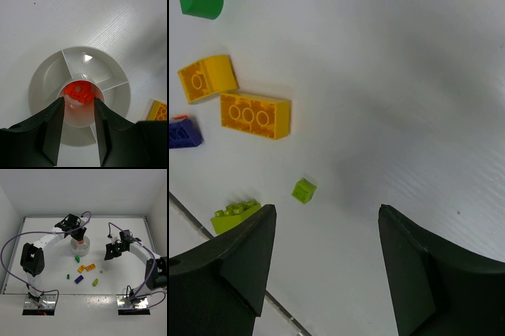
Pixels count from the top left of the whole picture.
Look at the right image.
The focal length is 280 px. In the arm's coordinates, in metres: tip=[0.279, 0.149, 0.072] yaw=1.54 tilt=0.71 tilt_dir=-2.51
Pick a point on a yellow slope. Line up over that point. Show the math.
Yellow slope: pixel (207, 76)
Spot straight below the gripper: (377, 167)
Offset right in the picture ≈ -0.157 m
Offset up in the picture ≈ 0.071 m
Picture right, in the arm's axes = (cos(yaw), sin(yaw)) = (cos(1.54), sin(1.54)) = (0.031, 1.000)
Picture up, in the arm's axes = (-sin(yaw), cos(yaw)) = (-1.000, 0.031)
Move = offset right * picture right + offset up * picture up = -0.157 * (0.031, 1.000) + 0.071 * (-1.000, 0.031) = (-0.076, -0.155) m
New position = tip + move = (0.279, 0.149) + (-0.076, -0.155) = (0.203, -0.006) m
Length of the move = sqrt((-0.076)^2 + (-0.155)^2) = 0.173 m
Already lined up (within 0.02 m)? 0.173 >= 0.02, so no
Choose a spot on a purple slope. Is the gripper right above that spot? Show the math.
Purple slope: pixel (174, 133)
Spot straight below the gripper: (377, 167)
Offset right in the picture ≈ -0.226 m
Offset up in the picture ≈ 0.012 m
Picture right, in the arm's axes = (cos(yaw), sin(yaw)) = (cos(1.54), sin(1.54)) = (0.031, 1.000)
Picture up, in the arm's axes = (-sin(yaw), cos(yaw)) = (-1.000, 0.031)
Move = offset right * picture right + offset up * picture up = -0.226 * (0.031, 1.000) + 0.012 * (-1.000, 0.031) = (-0.019, -0.226) m
New position = tip + move = (0.279, 0.149) + (-0.019, -0.226) = (0.260, -0.077) m
Length of the move = sqrt((-0.019)^2 + (-0.226)^2) = 0.227 m
Lined up (within 0.02 m)? 0.227 >= 0.02, so no
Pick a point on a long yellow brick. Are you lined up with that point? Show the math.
Long yellow brick: pixel (255, 115)
Spot straight below the gripper: (377, 167)
Offset right in the picture ≈ -0.105 m
Offset up in the picture ≈ 0.038 m
Picture right, in the arm's axes = (cos(yaw), sin(yaw)) = (cos(1.54), sin(1.54)) = (0.031, 1.000)
Picture up, in the arm's axes = (-sin(yaw), cos(yaw)) = (-1.000, 0.031)
Move = offset right * picture right + offset up * picture up = -0.105 * (0.031, 1.000) + 0.038 * (-1.000, 0.031) = (-0.041, -0.104) m
New position = tip + move = (0.279, 0.149) + (-0.041, -0.104) = (0.238, 0.045) m
Length of the move = sqrt((-0.041)^2 + (-0.104)^2) = 0.112 m
Lined up (within 0.02 m)? 0.112 >= 0.02, so no
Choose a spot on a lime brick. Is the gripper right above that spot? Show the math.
Lime brick: pixel (235, 213)
Spot straight below the gripper: (377, 167)
Offset right in the picture ≈ -0.139 m
Offset up in the picture ≈ -0.062 m
Picture right, in the arm's axes = (cos(yaw), sin(yaw)) = (cos(1.54), sin(1.54)) = (0.031, 1.000)
Picture up, in the arm's axes = (-sin(yaw), cos(yaw)) = (-1.000, 0.031)
Move = offset right * picture right + offset up * picture up = -0.139 * (0.031, 1.000) + (-0.062) * (-1.000, 0.031) = (0.058, -0.141) m
New position = tip + move = (0.279, 0.149) + (0.058, -0.141) = (0.337, 0.008) m
Length of the move = sqrt(0.058^2 + (-0.141)^2) = 0.152 m
Lined up (within 0.02 m)? 0.152 >= 0.02, so no
